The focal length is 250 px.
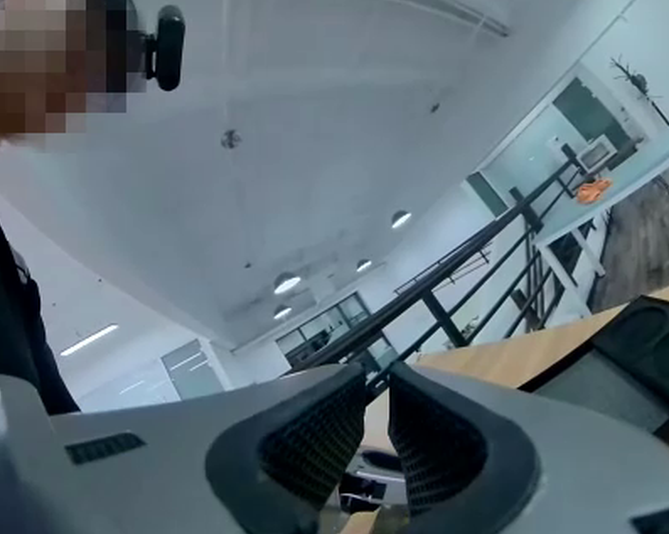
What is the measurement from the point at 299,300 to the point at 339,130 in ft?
17.507

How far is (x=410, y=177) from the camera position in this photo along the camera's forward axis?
590.8cm

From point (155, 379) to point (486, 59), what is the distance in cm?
883.9

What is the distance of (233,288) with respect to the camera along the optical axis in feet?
18.995

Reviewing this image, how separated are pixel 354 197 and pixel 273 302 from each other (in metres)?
3.808

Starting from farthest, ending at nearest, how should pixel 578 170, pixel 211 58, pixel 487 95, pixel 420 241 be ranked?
pixel 420 241 → pixel 487 95 → pixel 578 170 → pixel 211 58

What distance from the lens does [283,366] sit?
7718 millimetres

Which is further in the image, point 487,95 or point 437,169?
point 437,169

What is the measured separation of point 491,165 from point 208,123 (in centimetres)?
636.9

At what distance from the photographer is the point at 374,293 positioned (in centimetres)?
866.0

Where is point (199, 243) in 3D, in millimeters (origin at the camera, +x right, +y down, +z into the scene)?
(-2313, -365, 4206)

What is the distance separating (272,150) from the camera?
3.327 meters

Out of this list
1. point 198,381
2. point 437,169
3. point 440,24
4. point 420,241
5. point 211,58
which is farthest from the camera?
point 420,241

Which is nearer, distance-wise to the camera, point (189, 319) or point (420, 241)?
point (189, 319)

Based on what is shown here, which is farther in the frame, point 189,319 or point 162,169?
point 189,319

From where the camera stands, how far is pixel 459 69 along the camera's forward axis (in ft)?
11.167

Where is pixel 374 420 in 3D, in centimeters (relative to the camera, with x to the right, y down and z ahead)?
(12.8, 54.6, 83.7)

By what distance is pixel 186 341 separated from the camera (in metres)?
4.970

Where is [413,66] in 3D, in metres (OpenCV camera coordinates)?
(1.098, -2.994, 2.996)

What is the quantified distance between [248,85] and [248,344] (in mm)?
7089

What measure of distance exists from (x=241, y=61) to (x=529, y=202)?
306.6cm

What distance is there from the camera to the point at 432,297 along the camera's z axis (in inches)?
49.29

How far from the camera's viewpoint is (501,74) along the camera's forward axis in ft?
10.598
